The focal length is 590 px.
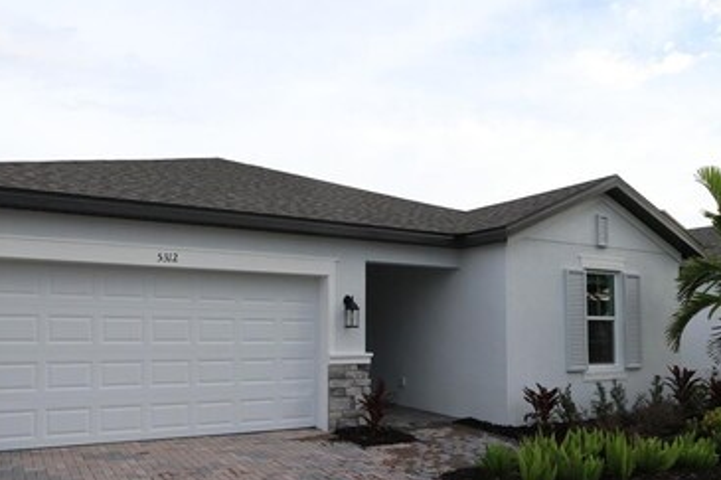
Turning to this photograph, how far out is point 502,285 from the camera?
9.59 meters

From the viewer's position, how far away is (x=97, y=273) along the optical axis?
7.27 metres

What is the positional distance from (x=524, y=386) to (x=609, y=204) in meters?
3.78

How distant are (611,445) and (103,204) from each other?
645 cm

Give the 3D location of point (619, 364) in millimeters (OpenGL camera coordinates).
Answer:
(4530, -2252, -10809)

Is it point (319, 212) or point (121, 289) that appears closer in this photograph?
point (121, 289)

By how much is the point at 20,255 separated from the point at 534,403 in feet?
24.8

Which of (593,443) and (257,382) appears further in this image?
(257,382)

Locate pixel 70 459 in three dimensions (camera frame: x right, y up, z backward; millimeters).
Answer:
(-3360, -2533, -6259)

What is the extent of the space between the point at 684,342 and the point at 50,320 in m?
12.3

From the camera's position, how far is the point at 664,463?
6.55m

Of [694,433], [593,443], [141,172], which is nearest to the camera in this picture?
[593,443]

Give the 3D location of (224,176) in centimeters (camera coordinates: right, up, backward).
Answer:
(-248, 111, -1041)

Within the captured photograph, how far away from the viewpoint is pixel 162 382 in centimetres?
753

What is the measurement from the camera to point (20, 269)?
6797mm

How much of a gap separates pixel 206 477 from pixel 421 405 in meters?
5.69

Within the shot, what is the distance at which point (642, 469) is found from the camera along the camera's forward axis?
257 inches

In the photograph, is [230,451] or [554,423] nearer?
[230,451]

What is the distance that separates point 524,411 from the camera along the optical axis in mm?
9498

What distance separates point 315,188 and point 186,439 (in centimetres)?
553

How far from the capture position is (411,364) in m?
11.2

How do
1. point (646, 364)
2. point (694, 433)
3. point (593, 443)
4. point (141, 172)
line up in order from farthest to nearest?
point (646, 364), point (141, 172), point (694, 433), point (593, 443)

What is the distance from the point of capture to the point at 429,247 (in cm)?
1011
